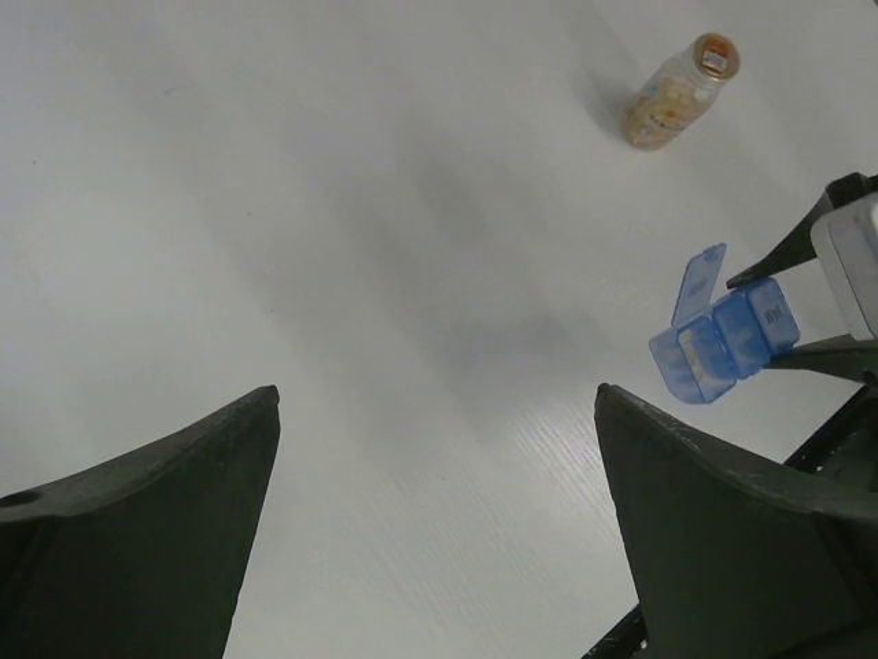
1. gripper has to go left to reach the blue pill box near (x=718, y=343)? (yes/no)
No.
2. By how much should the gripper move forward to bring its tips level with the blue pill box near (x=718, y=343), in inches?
3.3 in.
